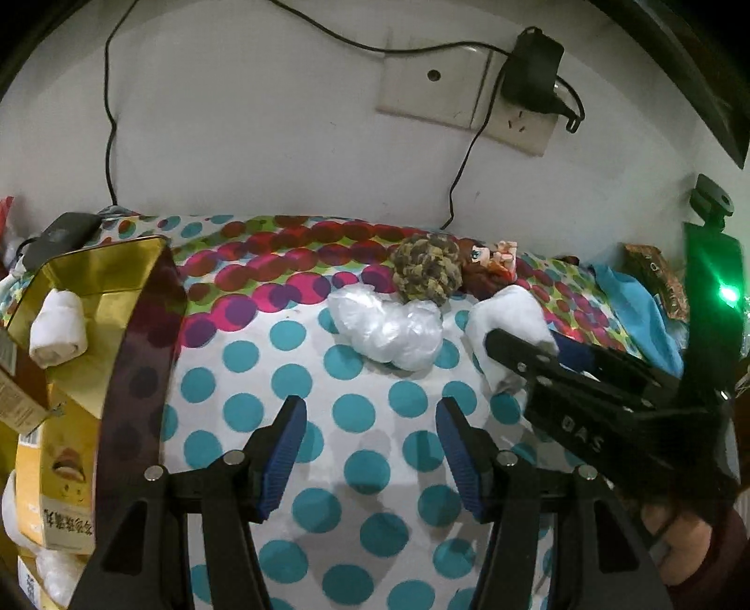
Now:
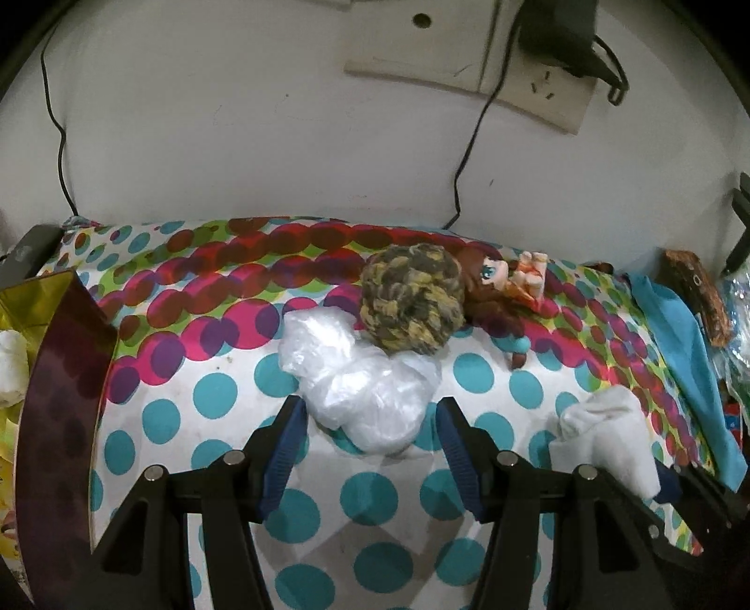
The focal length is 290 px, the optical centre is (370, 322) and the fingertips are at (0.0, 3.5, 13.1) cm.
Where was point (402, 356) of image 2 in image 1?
[423, 304]
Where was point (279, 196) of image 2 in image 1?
[316, 200]
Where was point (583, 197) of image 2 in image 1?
[548, 203]
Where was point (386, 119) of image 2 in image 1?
[404, 146]
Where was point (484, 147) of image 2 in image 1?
[472, 167]
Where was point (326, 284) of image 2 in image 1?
[361, 264]
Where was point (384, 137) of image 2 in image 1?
[401, 160]
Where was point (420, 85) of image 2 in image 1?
[428, 122]
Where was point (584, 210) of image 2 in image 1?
[550, 213]
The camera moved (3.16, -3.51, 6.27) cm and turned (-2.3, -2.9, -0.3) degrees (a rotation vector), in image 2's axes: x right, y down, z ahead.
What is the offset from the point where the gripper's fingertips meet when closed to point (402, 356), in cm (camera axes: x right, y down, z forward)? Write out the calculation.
Match in image 1: (423, 304)
Lens distortion: small
Without the rotation = (423, 304) rotated by (2.3, 2.9, 0.3) degrees = (439, 292)
Parallax in y = 292 − 356 = -64 px
Pixels from centre = 292 − 322 = -30 px
Depth = (focal length × move down − pixels from centre × move ahead) / parallax = (290 × (-3.51) − (-30) × 6.27) / (-64) = (-1017.9 − (-188.1)) / (-64) = -829.8 / (-64) = 13.0 cm
Right of the camera = (x − centre x) × depth / focal length = (402 − 370) × 13.0 / 290 = 1.4 cm
Down from the camera = (y − centre y) × depth / focal length = (356 − 322) × 13.0 / 290 = 1.5 cm
From the fingertips = (right, down, depth) − fingertips = (1.4, 1.5, 13.0) − (0.0, 3.5, 13.1) = (1.4, -2.0, -0.1) cm
Between the fingers? no
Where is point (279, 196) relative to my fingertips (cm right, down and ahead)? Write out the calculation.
Match in image 1: (316, 200)
Lens distortion: too large to triangulate
Depth by eye ≈ 20.1 cm
Right of the camera ≈ -7.0 cm
Down from the camera ≈ -9.7 cm
From the fingertips = (right, down, depth) − fingertips = (-7.0, -9.7, 20.1) − (0.0, 3.5, 13.1) = (-7.0, -13.2, 7.0) cm
Between the fingers? no
